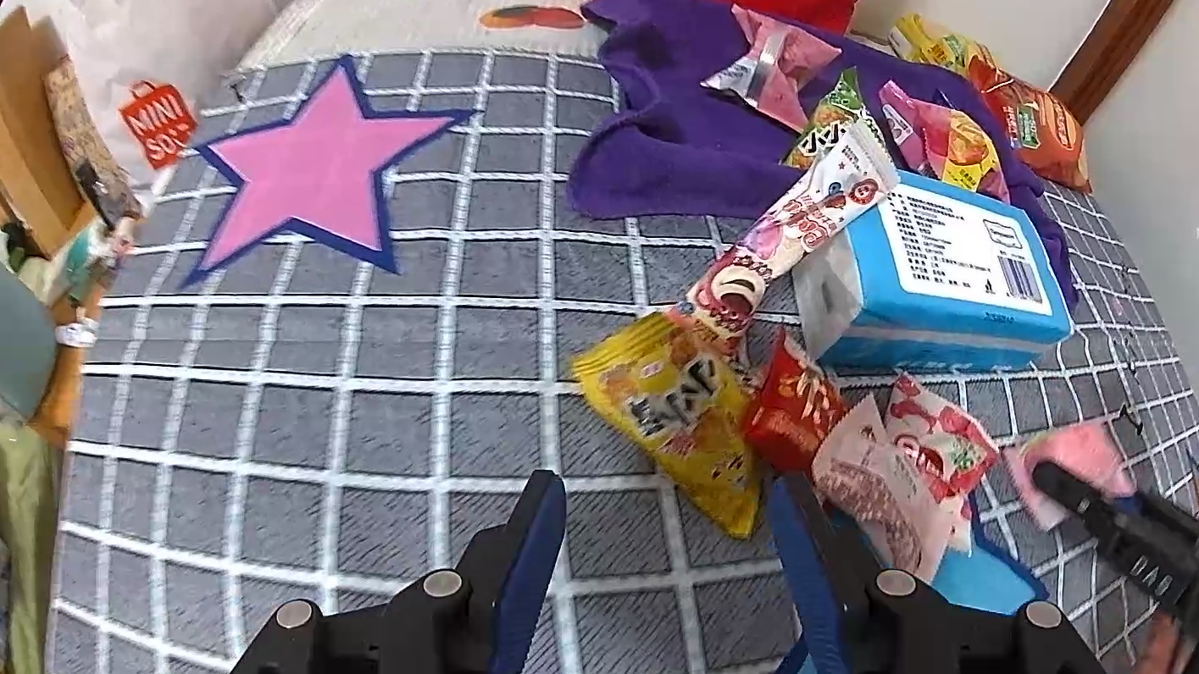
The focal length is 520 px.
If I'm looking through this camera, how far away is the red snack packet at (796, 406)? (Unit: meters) About 0.187 meters
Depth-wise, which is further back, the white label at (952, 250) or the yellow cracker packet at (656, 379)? The white label
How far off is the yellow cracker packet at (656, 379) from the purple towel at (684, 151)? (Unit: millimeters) About 125 millimeters
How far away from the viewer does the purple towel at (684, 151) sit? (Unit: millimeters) About 236 millimeters
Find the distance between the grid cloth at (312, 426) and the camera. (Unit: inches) About 6.6 inches
